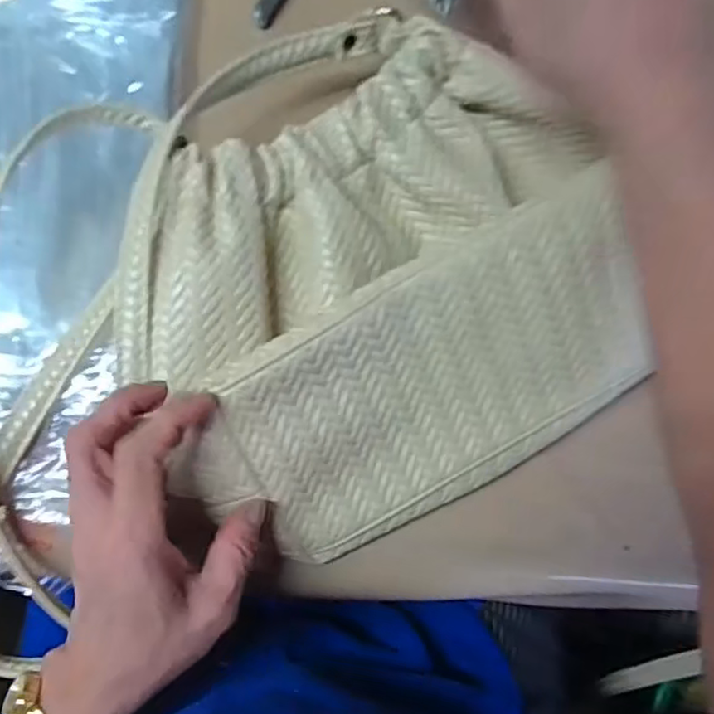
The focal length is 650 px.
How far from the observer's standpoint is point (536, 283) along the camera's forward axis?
1.119ft

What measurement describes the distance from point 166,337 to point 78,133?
0.15 metres

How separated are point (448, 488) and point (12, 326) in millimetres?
263

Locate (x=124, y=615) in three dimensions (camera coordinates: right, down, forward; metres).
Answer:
(-0.101, 0.112, 0.257)

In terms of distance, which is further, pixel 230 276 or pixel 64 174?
pixel 64 174

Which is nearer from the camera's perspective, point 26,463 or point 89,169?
point 26,463

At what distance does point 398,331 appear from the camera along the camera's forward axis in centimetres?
33.2

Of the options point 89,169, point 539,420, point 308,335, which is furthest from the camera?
point 89,169

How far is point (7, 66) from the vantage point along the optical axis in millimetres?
413

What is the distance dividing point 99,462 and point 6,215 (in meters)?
0.19

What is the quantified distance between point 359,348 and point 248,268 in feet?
0.23

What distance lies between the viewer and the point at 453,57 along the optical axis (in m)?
0.38

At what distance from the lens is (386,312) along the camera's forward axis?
0.33m

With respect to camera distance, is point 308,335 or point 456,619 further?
point 456,619

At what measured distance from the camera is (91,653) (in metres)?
0.26

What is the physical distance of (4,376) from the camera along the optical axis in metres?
0.35

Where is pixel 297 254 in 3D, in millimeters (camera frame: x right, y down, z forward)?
(-34, -51, 373)

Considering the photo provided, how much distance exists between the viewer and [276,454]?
1.038ft

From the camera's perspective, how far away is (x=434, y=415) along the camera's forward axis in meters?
0.35

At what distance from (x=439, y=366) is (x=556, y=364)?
62 mm

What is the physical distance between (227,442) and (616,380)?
0.687 feet

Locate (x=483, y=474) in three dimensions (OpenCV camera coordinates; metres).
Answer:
(0.069, 0.068, 0.361)

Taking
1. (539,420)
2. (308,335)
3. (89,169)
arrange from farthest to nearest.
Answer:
1. (89,169)
2. (539,420)
3. (308,335)
